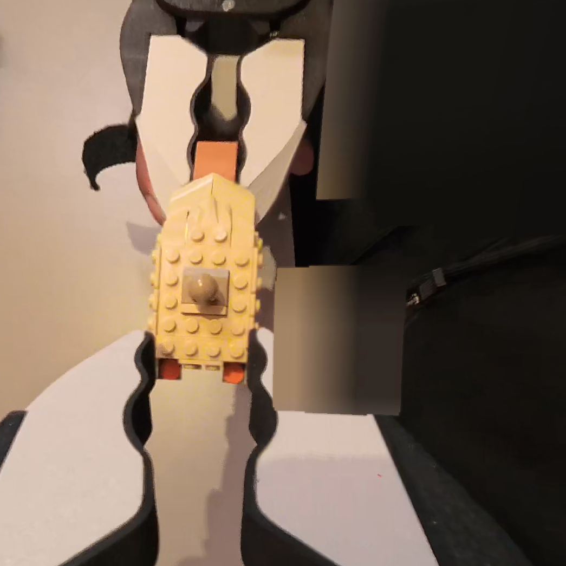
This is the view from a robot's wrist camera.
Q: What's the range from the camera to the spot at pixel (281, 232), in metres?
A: about 0.332 metres
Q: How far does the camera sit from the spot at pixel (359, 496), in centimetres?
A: about 7.2 centimetres
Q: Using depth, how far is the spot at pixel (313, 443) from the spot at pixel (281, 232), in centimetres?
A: about 25.7 centimetres
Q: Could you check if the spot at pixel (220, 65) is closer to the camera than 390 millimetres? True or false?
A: true
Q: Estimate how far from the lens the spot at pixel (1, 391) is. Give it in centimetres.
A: about 27.6 centimetres
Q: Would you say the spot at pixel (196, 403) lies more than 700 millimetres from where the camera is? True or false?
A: false
